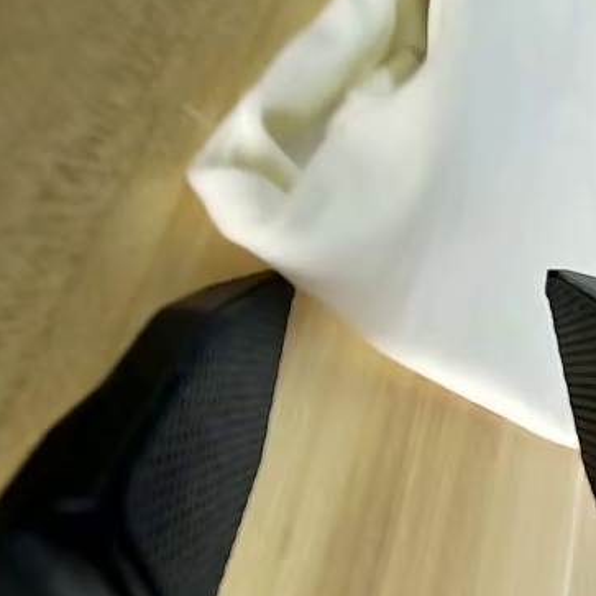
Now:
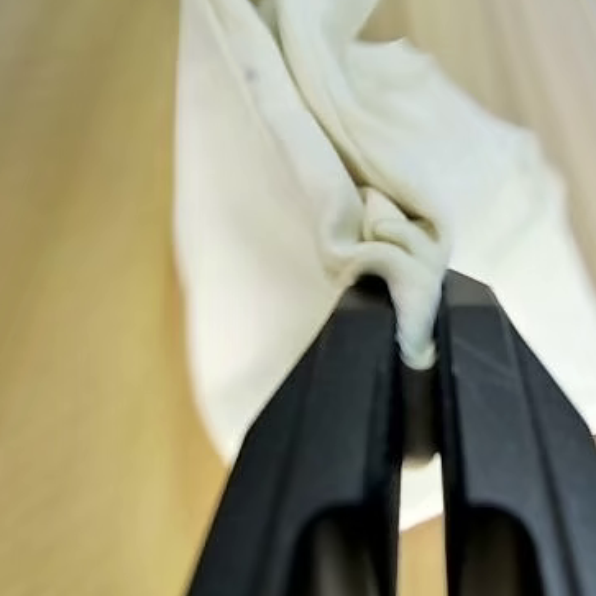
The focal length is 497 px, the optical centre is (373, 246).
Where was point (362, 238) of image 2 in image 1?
moved
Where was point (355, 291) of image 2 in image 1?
on the gripper
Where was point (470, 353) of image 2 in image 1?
on the gripper
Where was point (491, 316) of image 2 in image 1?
on the gripper
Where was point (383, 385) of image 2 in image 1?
on the gripper
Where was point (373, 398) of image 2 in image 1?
on the gripper
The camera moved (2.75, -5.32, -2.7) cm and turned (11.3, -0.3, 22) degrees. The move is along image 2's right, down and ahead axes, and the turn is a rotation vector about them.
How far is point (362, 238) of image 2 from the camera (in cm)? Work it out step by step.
Match in image 1: it moved, so can't triangulate
Estimated depth ≈ 8.8 cm
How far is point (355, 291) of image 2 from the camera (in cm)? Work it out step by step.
Match in image 1: it moves with the camera, so can't triangulate
Estimated depth ≈ 7.7 cm
